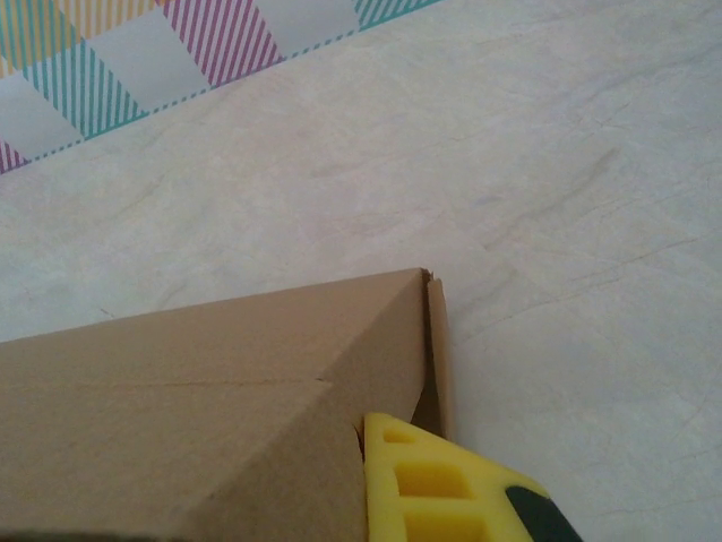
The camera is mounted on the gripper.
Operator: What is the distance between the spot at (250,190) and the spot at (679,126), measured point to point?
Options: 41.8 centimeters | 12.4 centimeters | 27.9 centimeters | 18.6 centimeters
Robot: 27.9 centimeters
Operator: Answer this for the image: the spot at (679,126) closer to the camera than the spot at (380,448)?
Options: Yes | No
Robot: No
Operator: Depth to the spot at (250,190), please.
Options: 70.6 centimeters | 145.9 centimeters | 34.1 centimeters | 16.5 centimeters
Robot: 34.1 centimeters
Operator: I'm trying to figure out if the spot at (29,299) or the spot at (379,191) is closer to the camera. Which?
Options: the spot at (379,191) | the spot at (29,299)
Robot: the spot at (379,191)
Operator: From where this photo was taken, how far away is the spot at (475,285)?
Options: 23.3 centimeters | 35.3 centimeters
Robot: 23.3 centimeters
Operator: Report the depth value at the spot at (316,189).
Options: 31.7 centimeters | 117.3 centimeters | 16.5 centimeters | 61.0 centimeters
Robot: 31.7 centimeters
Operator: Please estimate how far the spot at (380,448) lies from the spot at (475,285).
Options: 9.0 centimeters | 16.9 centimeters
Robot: 16.9 centimeters
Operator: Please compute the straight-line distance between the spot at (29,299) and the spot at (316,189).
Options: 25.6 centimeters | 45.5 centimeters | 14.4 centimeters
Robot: 25.6 centimeters
